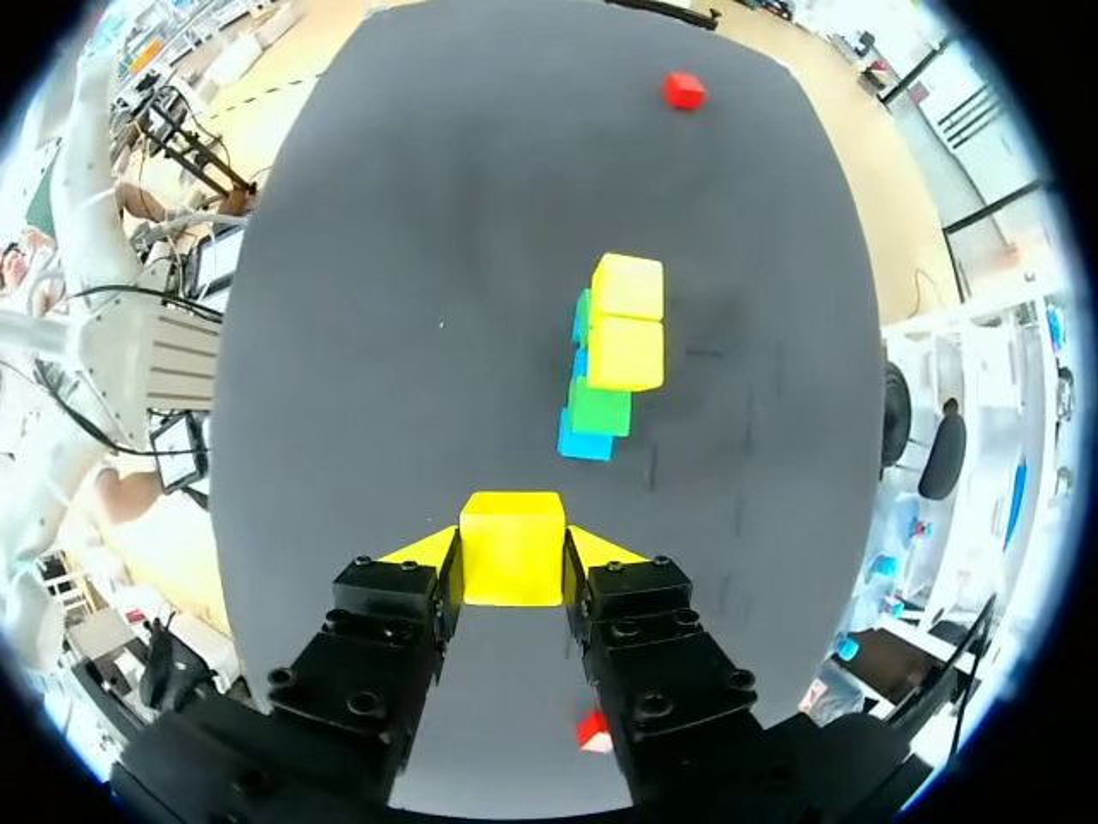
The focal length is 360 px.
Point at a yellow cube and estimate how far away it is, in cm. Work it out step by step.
Position in the image: (623, 347)
Opposite edges: (625, 318), (625, 390)
Span in pixels = 390 - 318 = 72 px
Real span ≈ 3.2 cm
Distance = focal length × real span / span in pixels = 360 × 3.2 / 72 = 16.0 cm
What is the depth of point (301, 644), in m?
0.235
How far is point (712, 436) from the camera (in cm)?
24.2
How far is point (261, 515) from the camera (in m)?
0.239
